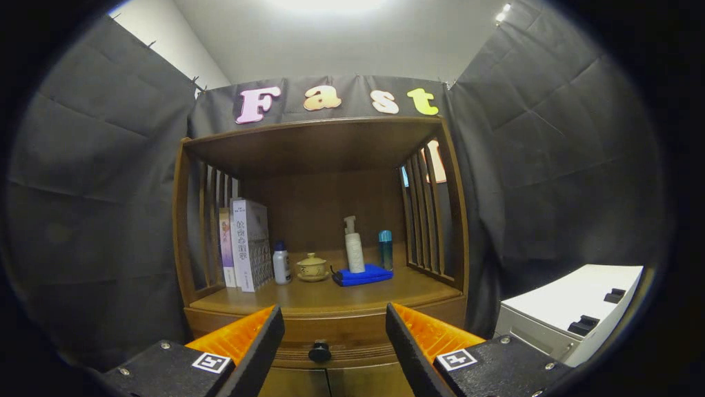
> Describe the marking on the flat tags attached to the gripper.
Black-and-white square marker pattern
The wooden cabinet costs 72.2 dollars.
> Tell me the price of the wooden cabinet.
The wooden cabinet costs 72.2 dollars.
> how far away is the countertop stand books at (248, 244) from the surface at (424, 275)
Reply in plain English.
Straight line: 45.0cm.
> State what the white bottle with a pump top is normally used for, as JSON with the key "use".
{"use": "dispensing liquid such as soap or lotion"}
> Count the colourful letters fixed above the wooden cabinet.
Four letters
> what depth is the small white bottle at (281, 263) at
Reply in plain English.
Around 53.8cm.
